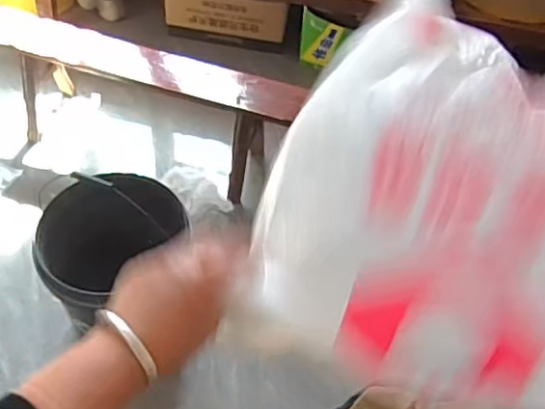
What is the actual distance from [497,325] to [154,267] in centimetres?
22.5

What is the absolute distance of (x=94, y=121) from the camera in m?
1.98

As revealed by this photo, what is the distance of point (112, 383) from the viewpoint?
0.37m

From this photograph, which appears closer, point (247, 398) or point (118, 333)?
point (118, 333)

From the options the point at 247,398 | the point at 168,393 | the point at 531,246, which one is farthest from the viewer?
the point at 247,398

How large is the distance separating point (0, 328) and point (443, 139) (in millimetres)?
1421

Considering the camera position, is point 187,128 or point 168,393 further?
point 187,128

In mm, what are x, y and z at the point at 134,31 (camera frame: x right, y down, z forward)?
(-523, -655, 2267)

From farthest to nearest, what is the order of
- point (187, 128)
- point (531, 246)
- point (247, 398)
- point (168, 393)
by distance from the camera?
point (187, 128) > point (247, 398) > point (168, 393) > point (531, 246)

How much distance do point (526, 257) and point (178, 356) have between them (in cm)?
22.7

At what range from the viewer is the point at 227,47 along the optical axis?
2177 mm

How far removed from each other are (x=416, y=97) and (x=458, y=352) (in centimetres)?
15.4

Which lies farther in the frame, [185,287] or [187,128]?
[187,128]

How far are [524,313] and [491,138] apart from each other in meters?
0.10

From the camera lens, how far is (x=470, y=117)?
34.5 centimetres

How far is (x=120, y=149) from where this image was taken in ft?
6.72

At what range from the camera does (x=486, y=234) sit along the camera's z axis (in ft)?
1.13

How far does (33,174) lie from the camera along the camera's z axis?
1774mm

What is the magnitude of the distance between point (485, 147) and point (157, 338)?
0.24m

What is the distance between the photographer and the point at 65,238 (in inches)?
50.08

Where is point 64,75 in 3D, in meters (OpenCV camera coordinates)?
(-0.650, -0.400, 1.857)

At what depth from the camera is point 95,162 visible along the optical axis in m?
2.04

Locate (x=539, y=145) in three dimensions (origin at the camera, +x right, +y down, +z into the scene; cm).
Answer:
(14.8, -3.3, 33.8)
